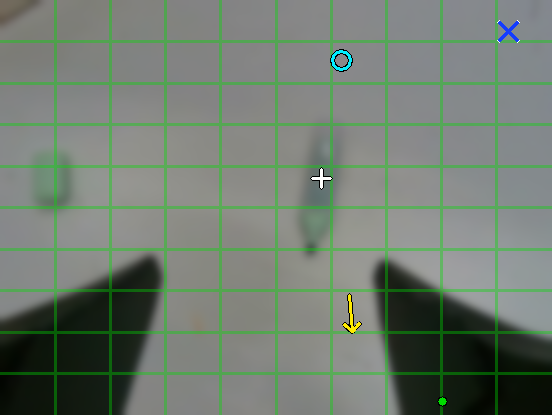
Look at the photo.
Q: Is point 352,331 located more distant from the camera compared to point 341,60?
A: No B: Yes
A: A: No
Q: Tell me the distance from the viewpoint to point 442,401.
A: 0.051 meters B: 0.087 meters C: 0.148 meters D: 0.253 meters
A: B: 0.087 meters
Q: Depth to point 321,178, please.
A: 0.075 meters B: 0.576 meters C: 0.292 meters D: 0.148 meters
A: C: 0.292 meters
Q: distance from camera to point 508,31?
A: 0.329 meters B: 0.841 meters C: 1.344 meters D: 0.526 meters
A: A: 0.329 meters
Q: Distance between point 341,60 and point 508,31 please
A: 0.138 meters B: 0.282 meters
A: A: 0.138 meters
